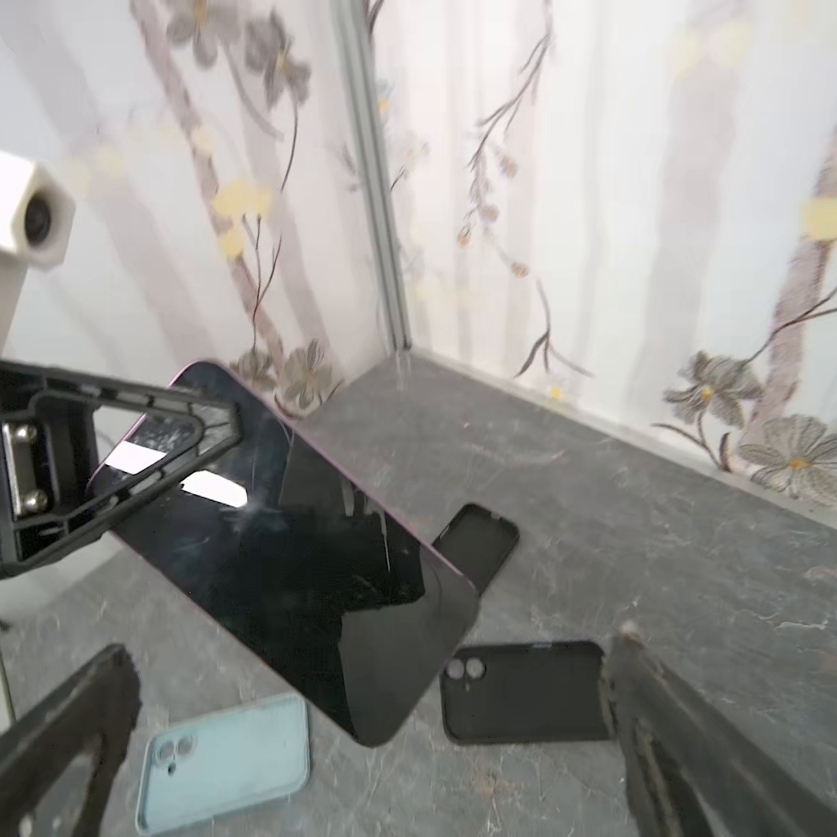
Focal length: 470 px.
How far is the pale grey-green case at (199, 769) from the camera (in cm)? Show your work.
Physical size: about 15.4 cm
Edge pixels: (140, 786), (307, 739)
Size in pixels = sqrt((307 - 140)^2 + (786 - 739)^2) = 173 px
Distance from the camera = focal length * physical size / size in pixels = 470 * 15.4 / 173 = 41.8 cm
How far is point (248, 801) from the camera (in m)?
0.399
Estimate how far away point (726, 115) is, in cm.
43.4
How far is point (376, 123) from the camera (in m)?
0.715
